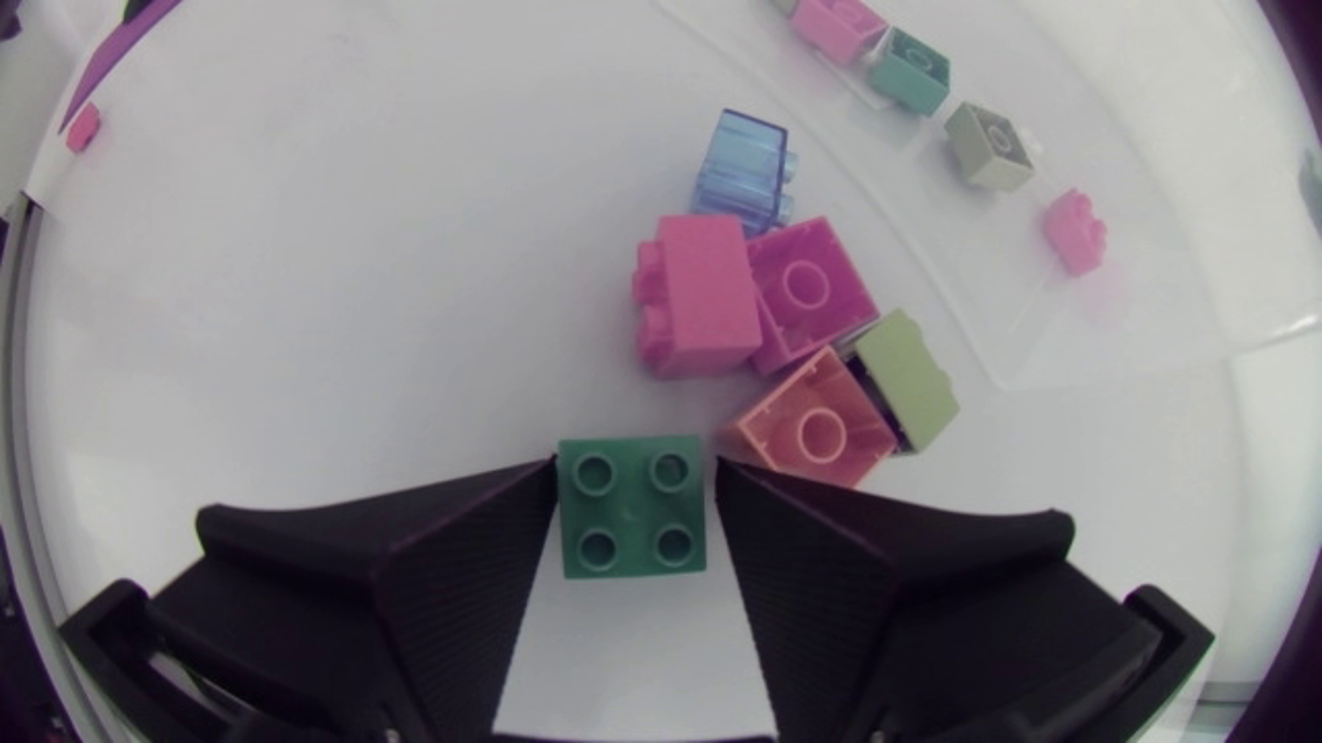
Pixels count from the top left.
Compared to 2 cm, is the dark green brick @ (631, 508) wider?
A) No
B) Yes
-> B) Yes
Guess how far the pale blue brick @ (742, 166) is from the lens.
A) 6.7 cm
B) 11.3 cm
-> B) 11.3 cm
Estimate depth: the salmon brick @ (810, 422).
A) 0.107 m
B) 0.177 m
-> A) 0.107 m
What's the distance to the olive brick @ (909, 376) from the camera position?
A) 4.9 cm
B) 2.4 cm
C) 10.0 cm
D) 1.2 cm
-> C) 10.0 cm
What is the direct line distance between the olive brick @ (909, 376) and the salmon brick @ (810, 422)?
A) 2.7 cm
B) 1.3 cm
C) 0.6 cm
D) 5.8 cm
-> A) 2.7 cm
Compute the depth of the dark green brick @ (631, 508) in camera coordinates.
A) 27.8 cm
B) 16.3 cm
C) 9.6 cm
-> C) 9.6 cm
